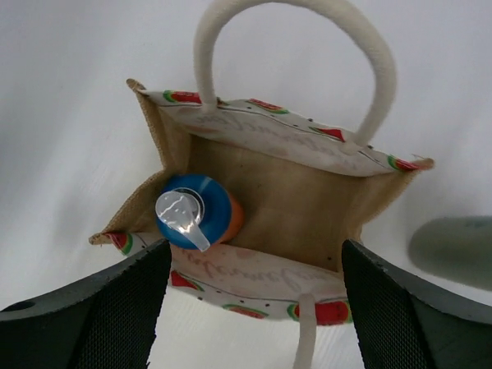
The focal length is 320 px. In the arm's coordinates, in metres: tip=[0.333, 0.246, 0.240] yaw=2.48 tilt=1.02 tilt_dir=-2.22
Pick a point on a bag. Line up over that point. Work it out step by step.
Bag: pixel (307, 180)
Where the gripper would land: (260, 245)
Gap right in the picture ≈ 0.053 m
Gap up in the picture ≈ 0.075 m
Picture right, in the arm's axes = (cos(yaw), sin(yaw)) = (cos(2.48), sin(2.48)) = (-0.789, 0.614)
Picture up, in the arm's axes = (-sin(yaw), cos(yaw)) = (-0.614, -0.789)
Move = gap right × picture right + gap up × picture up = 0.053 × (-0.789, 0.614) + 0.075 × (-0.614, -0.789) = (-0.088, -0.027) m
Goal = tip + move = (0.333, 0.246) + (-0.088, -0.027) = (0.245, 0.219) m
Distance to move = √((-0.088)² + (-0.027)²) = 0.092 m
Lined up already (within 0.02 m)? 0.092 ≥ 0.02, so no
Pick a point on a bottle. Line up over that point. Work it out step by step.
Bottle: pixel (200, 215)
Where the gripper would land: (260, 245)
Gap right in the picture ≈ -0.038 m
Gap up in the picture ≈ 0.018 m
Picture right, in the arm's axes = (cos(yaw), sin(yaw)) = (cos(2.48), sin(2.48)) = (-0.789, 0.614)
Picture up, in the arm's axes = (-sin(yaw), cos(yaw)) = (-0.614, -0.789)
Move = gap right × picture right + gap up × picture up = -0.038 × (-0.789, 0.614) + 0.018 × (-0.614, -0.789) = (0.019, -0.038) m
Goal = tip + move = (0.333, 0.246) + (0.019, -0.038) = (0.352, 0.208) m
Distance to move = √(0.019² + (-0.038)²) = 0.042 m
Lined up already (within 0.02 m)? 0.042 ≥ 0.02, so no
